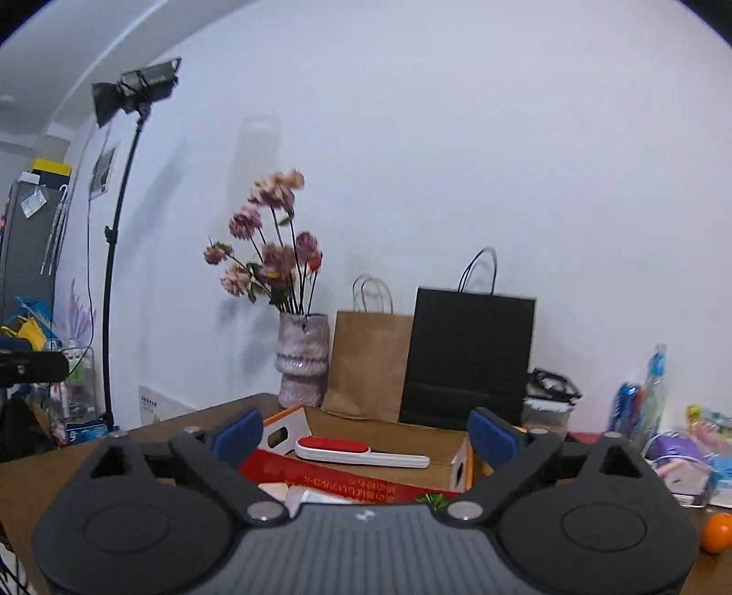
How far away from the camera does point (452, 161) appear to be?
30.08 inches

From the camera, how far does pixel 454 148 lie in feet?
2.491

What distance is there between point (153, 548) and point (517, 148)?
91.5 centimetres

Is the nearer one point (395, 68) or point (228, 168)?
point (395, 68)

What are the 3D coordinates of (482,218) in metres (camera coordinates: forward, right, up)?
(0.745, 0.274, 0.264)

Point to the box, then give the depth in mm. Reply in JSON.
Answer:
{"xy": [348, 485], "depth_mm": 398}

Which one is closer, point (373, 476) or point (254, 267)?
point (373, 476)

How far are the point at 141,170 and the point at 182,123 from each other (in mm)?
346

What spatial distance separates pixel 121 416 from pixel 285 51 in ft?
6.010

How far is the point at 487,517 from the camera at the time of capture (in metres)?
0.053

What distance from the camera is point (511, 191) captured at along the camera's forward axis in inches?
28.10

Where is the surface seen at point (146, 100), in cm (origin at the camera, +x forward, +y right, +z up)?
(75.5, -72.7, 75.7)

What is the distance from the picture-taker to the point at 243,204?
1019 millimetres

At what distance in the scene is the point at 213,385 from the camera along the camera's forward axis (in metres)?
1.087

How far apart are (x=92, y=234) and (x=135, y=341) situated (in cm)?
92.8

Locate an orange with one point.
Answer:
(716, 533)

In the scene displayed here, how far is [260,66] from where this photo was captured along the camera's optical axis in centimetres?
100.9

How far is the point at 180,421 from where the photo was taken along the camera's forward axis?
634 mm

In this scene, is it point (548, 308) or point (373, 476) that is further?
point (548, 308)
